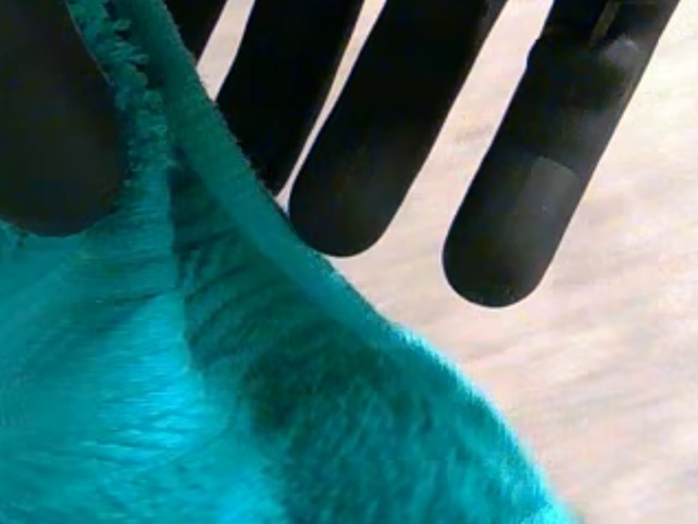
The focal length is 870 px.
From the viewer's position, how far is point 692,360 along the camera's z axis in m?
0.651

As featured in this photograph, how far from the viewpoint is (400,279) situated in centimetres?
60.9

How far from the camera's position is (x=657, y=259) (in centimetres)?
64.7

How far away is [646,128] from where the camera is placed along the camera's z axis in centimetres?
64.8

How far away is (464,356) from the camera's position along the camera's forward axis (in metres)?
0.617

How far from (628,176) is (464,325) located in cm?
15.9

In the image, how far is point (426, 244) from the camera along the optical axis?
612mm

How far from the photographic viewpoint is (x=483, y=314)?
62.0 centimetres

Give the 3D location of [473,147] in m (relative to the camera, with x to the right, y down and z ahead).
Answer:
(0.084, -0.079, 0.620)

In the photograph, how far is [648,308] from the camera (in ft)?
2.117

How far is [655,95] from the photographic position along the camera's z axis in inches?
25.57

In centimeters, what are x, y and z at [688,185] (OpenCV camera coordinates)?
(23.9, -5.4, 65.3)

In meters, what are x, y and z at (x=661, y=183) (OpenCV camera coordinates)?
(0.220, -0.056, 0.649)
